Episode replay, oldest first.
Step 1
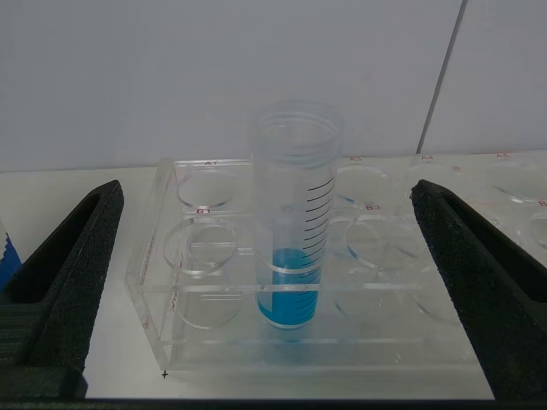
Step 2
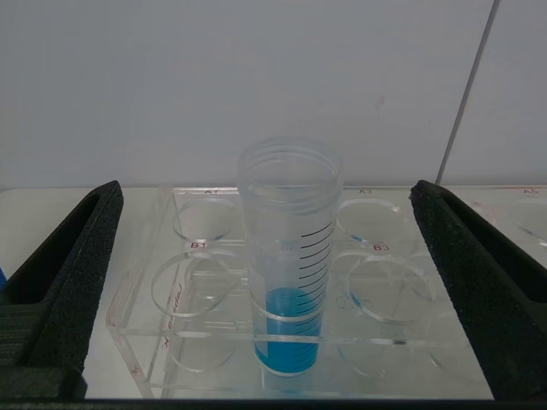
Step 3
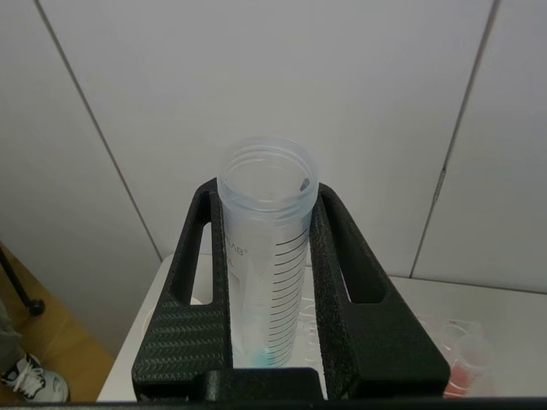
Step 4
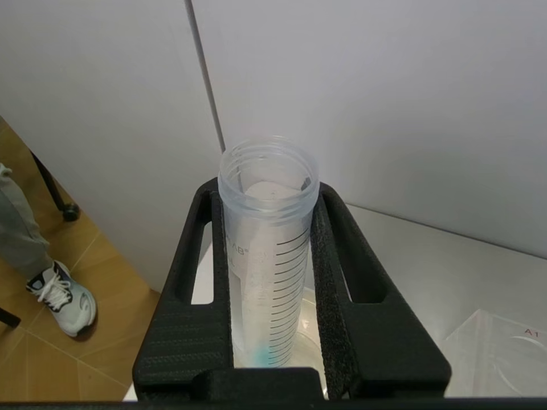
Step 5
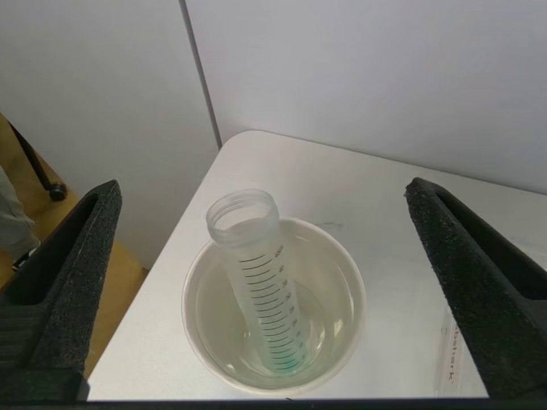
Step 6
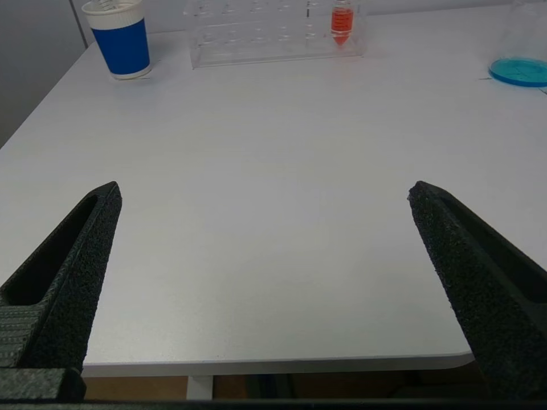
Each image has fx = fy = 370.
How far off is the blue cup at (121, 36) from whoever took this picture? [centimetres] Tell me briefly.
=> About 46.4 cm from the camera.
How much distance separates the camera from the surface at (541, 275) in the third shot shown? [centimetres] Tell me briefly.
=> Close to 51.8 cm.
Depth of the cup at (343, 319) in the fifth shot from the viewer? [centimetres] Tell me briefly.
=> The cup at (343, 319) in the fifth shot sits about 16.6 cm away.
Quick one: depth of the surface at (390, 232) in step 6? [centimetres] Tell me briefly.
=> It's about 28.4 cm away.
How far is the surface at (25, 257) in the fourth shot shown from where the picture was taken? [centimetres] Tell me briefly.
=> Looks like 97.2 cm.
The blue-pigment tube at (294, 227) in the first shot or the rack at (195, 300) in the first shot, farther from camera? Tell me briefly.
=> The rack, I'd say.
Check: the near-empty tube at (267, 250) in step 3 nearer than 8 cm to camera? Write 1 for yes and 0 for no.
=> 0
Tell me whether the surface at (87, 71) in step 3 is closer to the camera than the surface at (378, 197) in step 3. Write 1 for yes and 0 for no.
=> 1
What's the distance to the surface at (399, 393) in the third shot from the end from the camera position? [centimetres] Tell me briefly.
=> It's about 6.6 cm away.
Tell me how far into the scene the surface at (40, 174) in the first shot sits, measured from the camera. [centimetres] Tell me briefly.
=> It's about 31.5 cm away.
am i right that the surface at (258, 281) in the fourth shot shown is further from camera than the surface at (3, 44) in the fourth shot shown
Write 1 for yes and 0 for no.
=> 0
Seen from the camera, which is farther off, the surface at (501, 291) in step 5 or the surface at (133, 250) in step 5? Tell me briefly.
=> Looks like the surface at (133, 250) in step 5.
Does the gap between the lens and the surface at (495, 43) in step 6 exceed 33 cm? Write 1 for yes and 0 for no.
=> 1
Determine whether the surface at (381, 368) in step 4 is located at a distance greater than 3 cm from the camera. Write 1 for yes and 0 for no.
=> 1
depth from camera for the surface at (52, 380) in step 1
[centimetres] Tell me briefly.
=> The camera is 5.4 cm from the surface at (52, 380) in step 1.
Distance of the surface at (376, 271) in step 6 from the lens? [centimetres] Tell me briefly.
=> Looks like 25.8 cm.
